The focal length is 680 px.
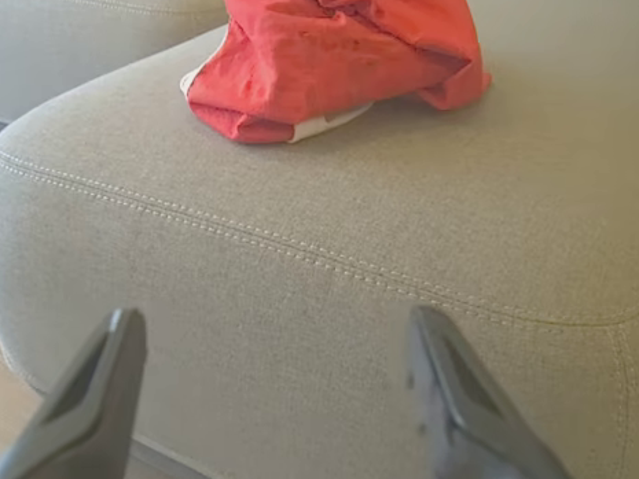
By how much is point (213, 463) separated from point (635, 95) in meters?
0.46

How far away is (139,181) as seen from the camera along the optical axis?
483 millimetres

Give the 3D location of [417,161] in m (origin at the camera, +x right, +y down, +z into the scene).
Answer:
(0.065, -0.053, 0.461)

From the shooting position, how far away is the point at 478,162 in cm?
46.0

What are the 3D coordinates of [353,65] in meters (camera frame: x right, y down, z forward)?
(0.023, -0.119, 0.463)

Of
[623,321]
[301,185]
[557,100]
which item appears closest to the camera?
[623,321]

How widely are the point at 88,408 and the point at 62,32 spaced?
98.8 cm

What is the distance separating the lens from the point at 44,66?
3.272 feet

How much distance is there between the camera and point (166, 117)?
20.91 inches

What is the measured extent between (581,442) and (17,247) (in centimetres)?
43.2

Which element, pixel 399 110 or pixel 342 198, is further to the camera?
pixel 399 110

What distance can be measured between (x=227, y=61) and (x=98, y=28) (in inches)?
20.01

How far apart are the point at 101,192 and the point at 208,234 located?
0.327 feet

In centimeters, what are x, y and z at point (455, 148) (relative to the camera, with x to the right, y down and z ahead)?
(9.3, -6.3, 47.4)

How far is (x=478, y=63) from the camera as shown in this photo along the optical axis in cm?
49.6

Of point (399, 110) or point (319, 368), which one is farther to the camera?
point (399, 110)

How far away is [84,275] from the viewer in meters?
0.50

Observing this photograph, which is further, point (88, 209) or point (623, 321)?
point (88, 209)

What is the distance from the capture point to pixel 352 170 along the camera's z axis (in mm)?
457

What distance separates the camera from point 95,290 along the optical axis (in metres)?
0.51

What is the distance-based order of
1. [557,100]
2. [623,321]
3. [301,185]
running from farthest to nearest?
[557,100] > [301,185] > [623,321]

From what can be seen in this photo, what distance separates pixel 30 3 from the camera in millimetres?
969

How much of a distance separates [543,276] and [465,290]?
45 mm
